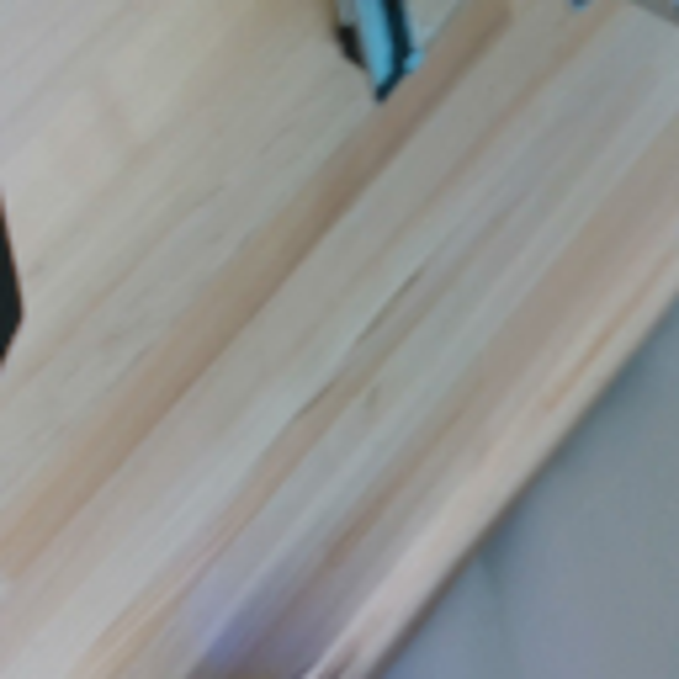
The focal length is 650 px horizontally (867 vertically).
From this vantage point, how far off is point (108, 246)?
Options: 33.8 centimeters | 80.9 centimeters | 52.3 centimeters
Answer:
33.8 centimeters
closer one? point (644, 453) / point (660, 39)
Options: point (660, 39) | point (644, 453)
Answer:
point (660, 39)
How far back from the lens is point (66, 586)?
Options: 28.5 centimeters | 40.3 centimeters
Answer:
40.3 centimeters
